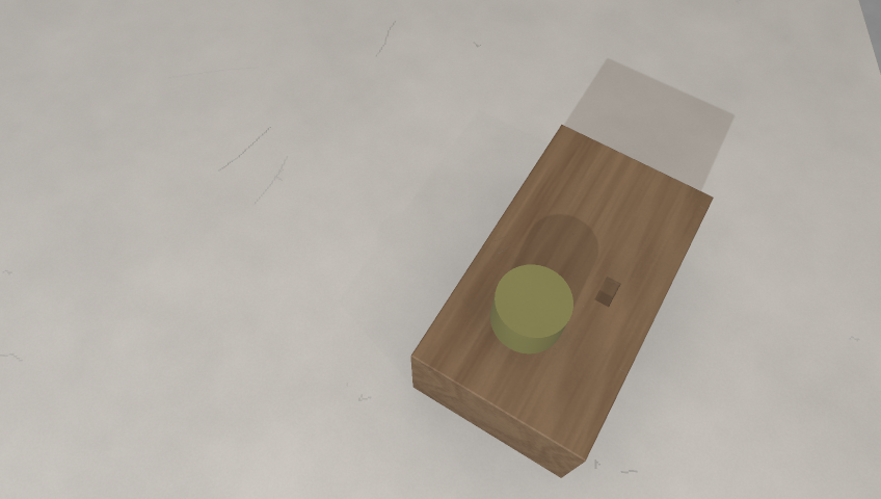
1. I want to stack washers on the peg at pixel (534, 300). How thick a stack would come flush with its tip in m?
0.017
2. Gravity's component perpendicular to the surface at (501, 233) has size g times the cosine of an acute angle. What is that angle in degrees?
0
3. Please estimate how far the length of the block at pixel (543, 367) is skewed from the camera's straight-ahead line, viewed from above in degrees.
29
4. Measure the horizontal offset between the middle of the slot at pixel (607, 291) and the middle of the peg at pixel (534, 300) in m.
0.033
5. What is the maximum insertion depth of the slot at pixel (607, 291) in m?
0.003
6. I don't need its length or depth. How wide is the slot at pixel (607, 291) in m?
0.006
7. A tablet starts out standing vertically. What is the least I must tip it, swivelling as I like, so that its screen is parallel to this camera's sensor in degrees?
63
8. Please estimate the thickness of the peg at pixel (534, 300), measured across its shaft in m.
0.027
